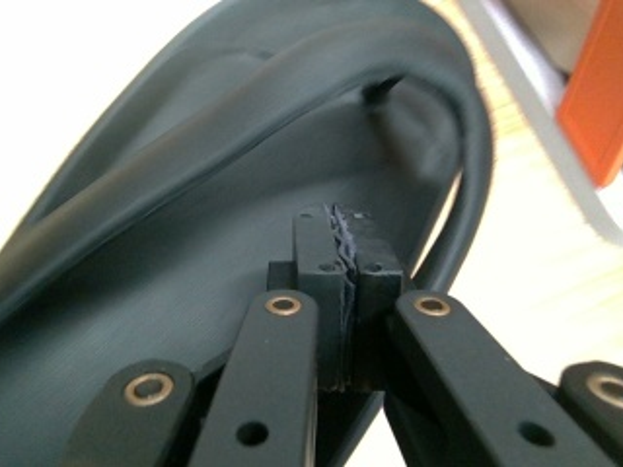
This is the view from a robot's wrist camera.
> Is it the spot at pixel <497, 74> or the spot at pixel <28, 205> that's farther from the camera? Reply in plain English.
The spot at pixel <497, 74> is further.
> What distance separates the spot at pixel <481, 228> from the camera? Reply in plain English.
Roughly 17.9 centimetres.
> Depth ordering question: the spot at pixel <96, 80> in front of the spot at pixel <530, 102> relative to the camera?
yes
